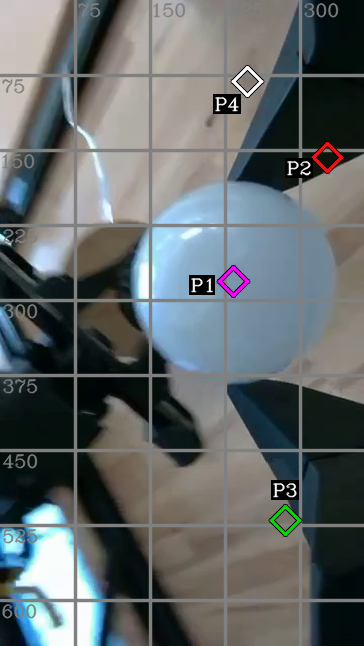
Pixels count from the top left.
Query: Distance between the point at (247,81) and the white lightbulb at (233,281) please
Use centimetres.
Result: 31.6 cm
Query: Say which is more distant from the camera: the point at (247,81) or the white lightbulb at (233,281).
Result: the point at (247,81)
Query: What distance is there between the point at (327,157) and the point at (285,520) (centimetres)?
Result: 37.6 cm
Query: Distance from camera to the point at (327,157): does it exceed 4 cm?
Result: yes
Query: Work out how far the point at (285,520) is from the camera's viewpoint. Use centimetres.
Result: 34.7 cm
